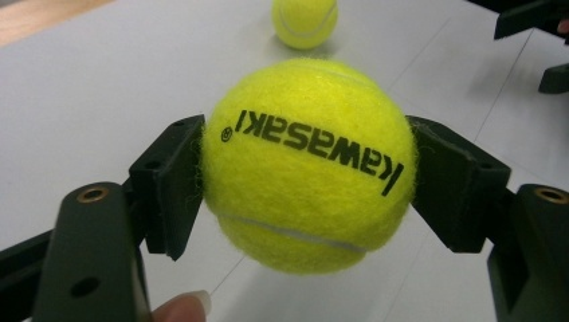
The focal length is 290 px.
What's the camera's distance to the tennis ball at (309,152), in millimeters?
It's roughly 77 millimeters from the lens.
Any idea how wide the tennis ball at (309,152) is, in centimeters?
Best guess: 6.6 centimeters.
